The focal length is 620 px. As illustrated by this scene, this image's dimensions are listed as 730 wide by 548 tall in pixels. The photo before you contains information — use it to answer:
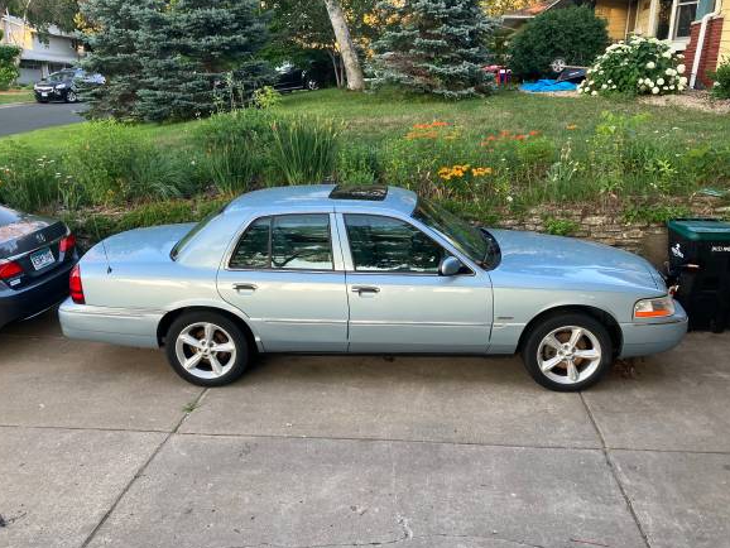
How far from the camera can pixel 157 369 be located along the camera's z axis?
4993 mm

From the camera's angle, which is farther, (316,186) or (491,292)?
(316,186)

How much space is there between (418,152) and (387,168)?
1.34ft

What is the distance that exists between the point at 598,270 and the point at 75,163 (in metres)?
5.92

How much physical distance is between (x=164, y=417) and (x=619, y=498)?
2.90 meters

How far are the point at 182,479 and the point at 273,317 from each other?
1.30 m

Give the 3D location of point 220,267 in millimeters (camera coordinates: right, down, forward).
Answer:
(-1042, -50, 4469)

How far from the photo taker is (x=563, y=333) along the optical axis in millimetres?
4429

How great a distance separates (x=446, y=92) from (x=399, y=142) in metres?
6.98

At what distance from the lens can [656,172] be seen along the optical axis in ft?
22.0

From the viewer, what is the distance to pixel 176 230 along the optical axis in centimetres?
544

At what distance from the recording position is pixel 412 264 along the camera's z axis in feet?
14.5

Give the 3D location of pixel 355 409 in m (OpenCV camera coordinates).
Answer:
(-0.07, 0.94, 4.30)

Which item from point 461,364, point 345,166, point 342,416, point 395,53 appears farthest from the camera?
point 395,53

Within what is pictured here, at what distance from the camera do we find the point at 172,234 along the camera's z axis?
530 centimetres

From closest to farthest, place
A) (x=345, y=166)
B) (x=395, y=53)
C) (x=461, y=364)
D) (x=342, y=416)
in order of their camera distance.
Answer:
(x=342, y=416) < (x=461, y=364) < (x=345, y=166) < (x=395, y=53)

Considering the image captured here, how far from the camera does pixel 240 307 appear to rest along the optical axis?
4.43 metres

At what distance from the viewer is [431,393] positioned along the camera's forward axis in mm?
4504

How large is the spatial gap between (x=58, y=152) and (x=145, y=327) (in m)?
6.57

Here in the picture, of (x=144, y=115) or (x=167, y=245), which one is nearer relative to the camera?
(x=167, y=245)

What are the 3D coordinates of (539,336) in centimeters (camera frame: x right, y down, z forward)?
(124, 44, 437)

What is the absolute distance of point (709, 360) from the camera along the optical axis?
16.5 ft

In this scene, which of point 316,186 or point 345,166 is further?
point 345,166
